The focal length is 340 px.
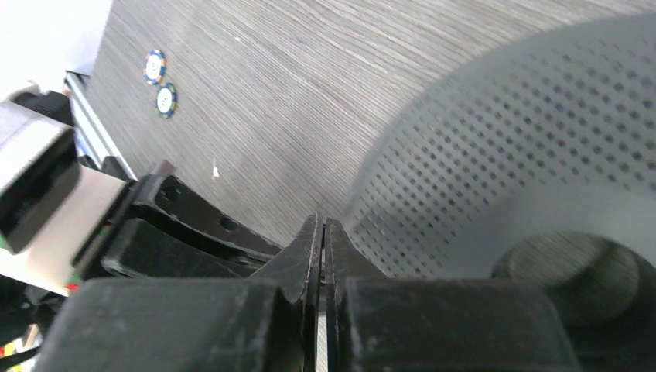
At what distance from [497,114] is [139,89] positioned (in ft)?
1.385

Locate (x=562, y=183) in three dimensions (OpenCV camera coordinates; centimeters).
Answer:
(8.2, -0.1, 11.7)

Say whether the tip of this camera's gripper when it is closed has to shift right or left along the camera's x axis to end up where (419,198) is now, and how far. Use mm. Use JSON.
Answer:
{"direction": "right", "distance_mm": 42}

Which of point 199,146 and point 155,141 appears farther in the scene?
point 155,141

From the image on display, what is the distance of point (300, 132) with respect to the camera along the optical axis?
0.879 ft

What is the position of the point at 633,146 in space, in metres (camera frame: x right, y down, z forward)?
(0.097, -0.013, 0.106)

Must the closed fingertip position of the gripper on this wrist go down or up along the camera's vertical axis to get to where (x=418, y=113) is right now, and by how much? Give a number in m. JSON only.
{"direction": "up", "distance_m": 0.049}

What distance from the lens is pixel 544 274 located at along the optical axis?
176 mm

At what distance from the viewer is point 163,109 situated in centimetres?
37.5

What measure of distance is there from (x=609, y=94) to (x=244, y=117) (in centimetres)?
26.1

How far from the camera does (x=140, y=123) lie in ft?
1.345

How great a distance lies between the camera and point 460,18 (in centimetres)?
19.8

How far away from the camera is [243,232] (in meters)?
0.178

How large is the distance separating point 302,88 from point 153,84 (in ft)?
0.748

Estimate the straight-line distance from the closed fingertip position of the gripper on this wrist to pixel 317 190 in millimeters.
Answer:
111

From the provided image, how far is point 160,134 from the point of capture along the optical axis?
0.385 m

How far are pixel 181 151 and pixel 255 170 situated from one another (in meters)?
0.117

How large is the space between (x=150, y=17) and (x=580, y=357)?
492 millimetres

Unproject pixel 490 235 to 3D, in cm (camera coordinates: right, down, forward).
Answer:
(6.3, 1.9, 13.0)

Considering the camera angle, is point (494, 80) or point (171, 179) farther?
point (171, 179)

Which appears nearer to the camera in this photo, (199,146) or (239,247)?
(239,247)

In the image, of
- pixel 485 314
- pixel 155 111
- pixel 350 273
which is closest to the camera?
pixel 485 314

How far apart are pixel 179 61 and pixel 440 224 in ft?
1.121

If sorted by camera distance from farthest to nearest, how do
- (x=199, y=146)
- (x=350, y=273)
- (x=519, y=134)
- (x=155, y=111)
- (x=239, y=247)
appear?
1. (x=155, y=111)
2. (x=199, y=146)
3. (x=239, y=247)
4. (x=519, y=134)
5. (x=350, y=273)

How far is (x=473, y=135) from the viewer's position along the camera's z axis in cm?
13.3

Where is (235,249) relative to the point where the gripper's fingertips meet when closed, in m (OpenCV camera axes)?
(-0.046, 0.016, 0.023)

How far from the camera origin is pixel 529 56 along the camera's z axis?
122mm
